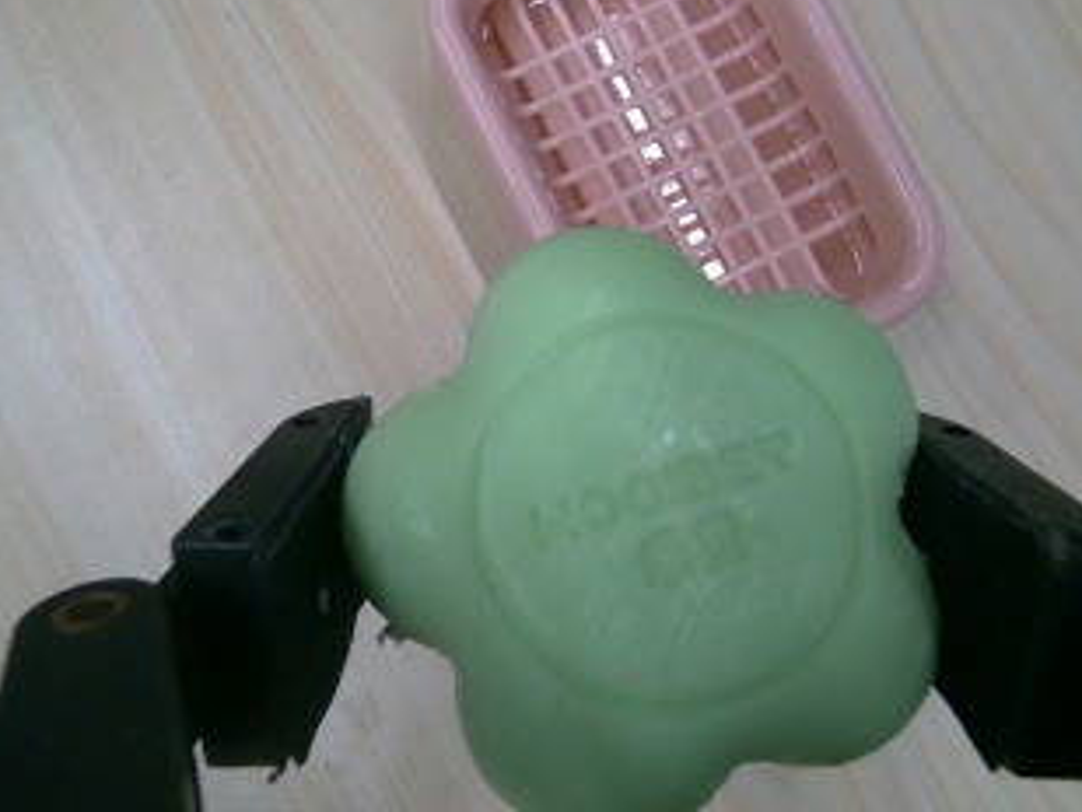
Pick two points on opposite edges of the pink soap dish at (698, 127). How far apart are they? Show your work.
Physical span ≈ 9.3 cm
Opposite edges: (491, 148), (901, 148)
Span in pixels = 901 - 491 = 410 px
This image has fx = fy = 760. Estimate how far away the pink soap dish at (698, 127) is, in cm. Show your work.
Depth = focal length * physical span / span in pixels = 760 * 9.3 / 410 = 17.2 cm
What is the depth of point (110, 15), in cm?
20.1
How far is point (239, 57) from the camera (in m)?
0.202
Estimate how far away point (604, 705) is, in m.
0.067
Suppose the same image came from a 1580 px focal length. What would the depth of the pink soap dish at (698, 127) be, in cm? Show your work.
Depth = focal length * physical span / span in pixels = 1580 * 9.3 / 410 = 35.8 cm
